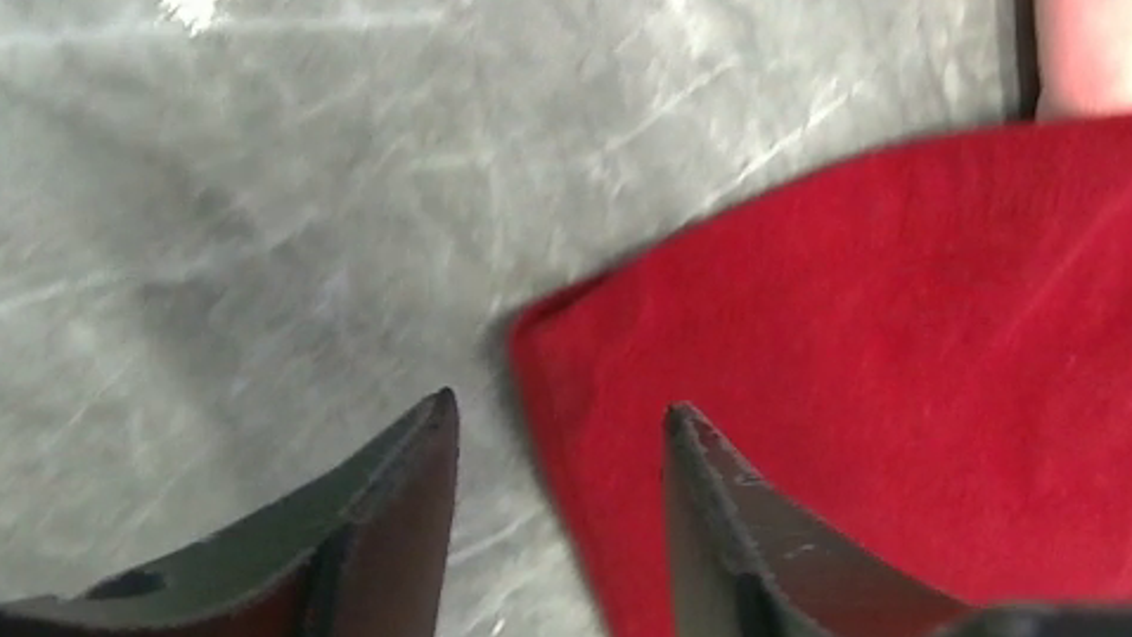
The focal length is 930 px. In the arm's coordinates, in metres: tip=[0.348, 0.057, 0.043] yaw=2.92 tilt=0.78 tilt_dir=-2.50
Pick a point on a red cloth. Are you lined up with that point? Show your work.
Red cloth: at (1043, 354)
Where the gripper would land if lowered straight down: (474, 360)
Gap right in the image ≈ 0.154 m
Gap up in the image ≈ -0.022 m
Image right, in the arm's axes = (cos(yaw), sin(yaw)) = (cos(2.92), sin(2.92)) = (-0.976, 0.220)
Image up, in the arm's axes = (-sin(yaw), cos(yaw)) = (-0.220, -0.976)
Move = gap right * image right + gap up * image up = 0.154 * (-0.976, 0.220) + (-0.022) * (-0.220, -0.976) = (-0.145, 0.055) m
New position = tip + move = (0.348, 0.057) + (-0.145, 0.055) = (0.203, 0.112) m
Length of the move = sqrt((-0.145)^2 + 0.055^2) = 0.155 m
Lined up (within 0.02 m)? 0.155 >= 0.02, so no
